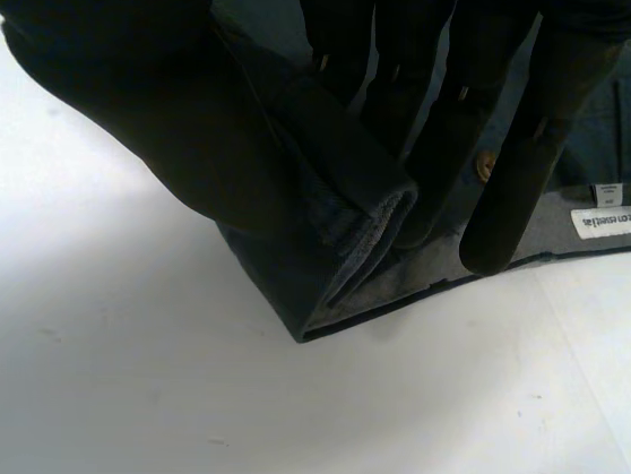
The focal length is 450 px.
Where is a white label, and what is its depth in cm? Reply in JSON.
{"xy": [614, 221], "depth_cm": 25.1}
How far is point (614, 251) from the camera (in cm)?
24.6
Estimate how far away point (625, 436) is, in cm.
21.9
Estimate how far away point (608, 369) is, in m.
0.225
